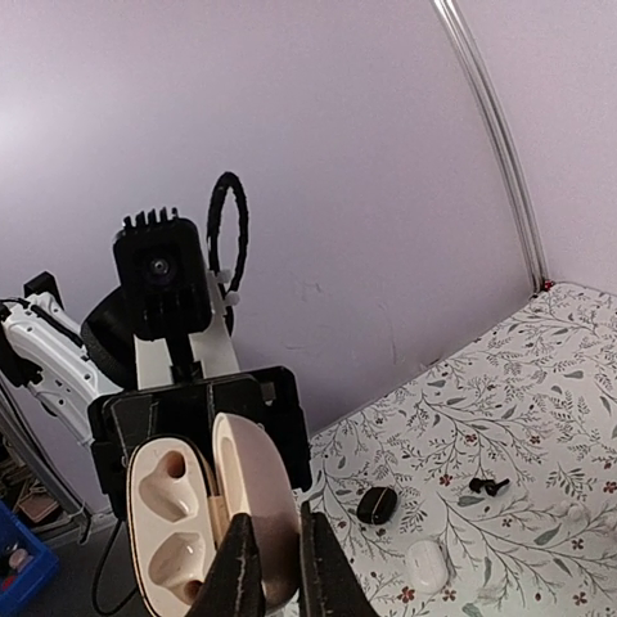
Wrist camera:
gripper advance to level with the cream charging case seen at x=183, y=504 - 7 millimetres.
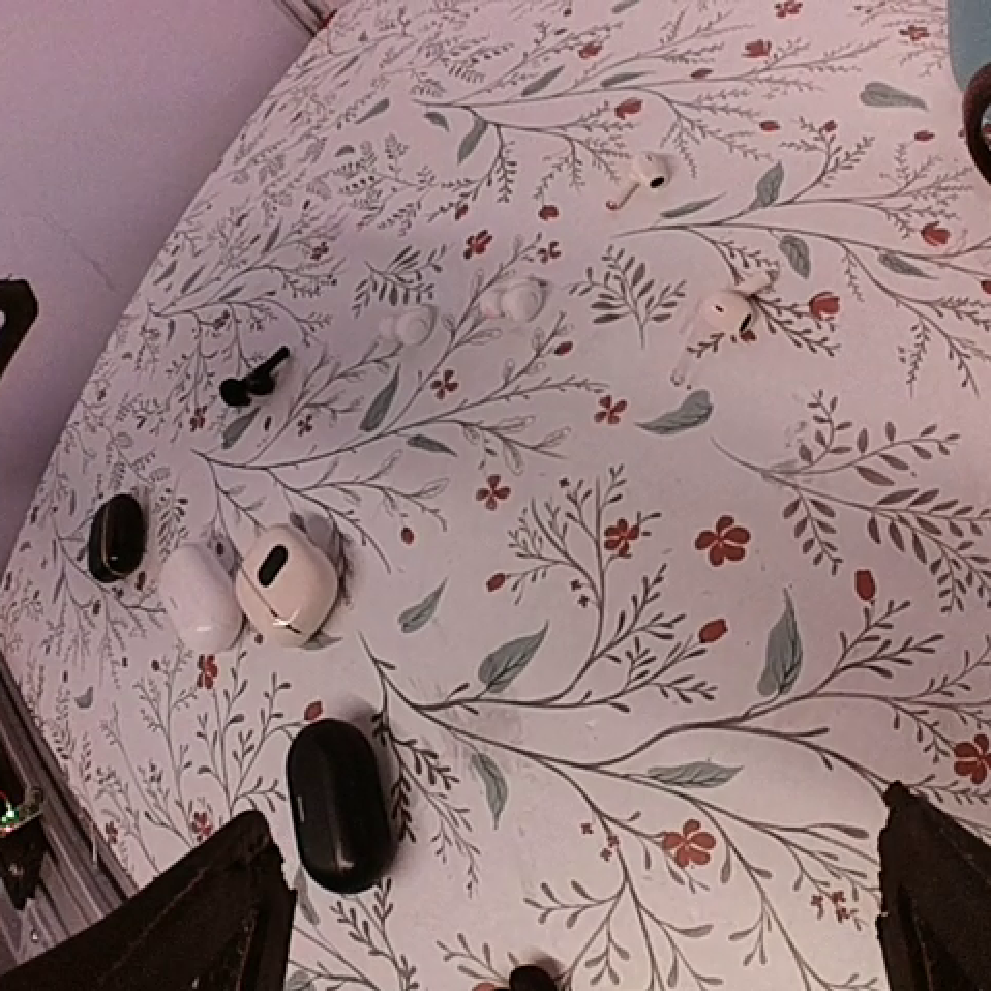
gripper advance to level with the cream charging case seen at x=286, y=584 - 168 millimetres.
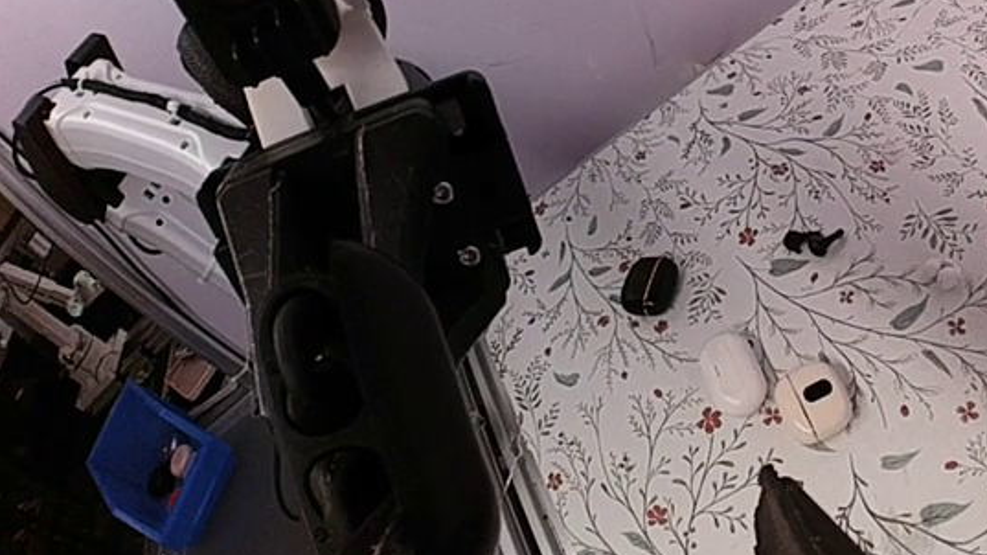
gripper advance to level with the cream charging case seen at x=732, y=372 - 256 millimetres.
